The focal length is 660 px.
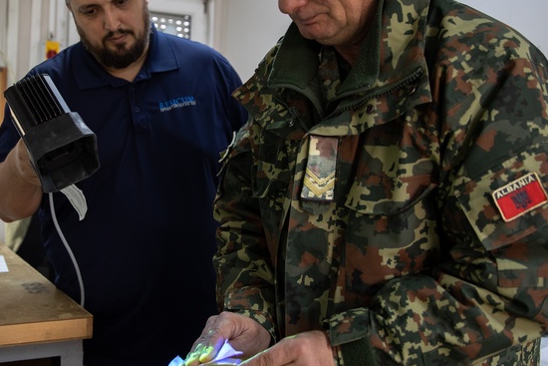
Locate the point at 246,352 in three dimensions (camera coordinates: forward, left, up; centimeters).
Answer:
(114, 5, -29)

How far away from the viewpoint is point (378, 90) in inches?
40.3

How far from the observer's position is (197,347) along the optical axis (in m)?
1.06

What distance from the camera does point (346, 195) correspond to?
3.57ft

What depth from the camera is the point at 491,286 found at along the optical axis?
93 cm

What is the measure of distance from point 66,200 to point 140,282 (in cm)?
30

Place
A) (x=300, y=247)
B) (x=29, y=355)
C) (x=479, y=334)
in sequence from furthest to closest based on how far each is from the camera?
1. (x=29, y=355)
2. (x=300, y=247)
3. (x=479, y=334)

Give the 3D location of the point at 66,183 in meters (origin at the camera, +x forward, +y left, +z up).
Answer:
(1.48, 0.47, 0.00)

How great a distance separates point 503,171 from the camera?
92 centimetres

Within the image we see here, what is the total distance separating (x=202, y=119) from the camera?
6.01ft

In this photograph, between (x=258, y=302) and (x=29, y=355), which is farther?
(x=29, y=355)

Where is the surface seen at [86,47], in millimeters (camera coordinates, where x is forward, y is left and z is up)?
(1803, 523, 378)

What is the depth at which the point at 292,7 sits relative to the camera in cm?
108

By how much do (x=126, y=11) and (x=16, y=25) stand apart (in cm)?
272

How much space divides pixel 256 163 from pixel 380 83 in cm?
31

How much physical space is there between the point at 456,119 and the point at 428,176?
95 mm

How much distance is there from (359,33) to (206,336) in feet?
1.87

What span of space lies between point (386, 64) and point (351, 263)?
12.4 inches

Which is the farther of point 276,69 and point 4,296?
point 4,296

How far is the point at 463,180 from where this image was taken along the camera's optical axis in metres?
0.95

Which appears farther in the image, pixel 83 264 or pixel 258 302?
pixel 83 264

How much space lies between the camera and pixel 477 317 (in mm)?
926

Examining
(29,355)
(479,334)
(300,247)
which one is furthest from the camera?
(29,355)
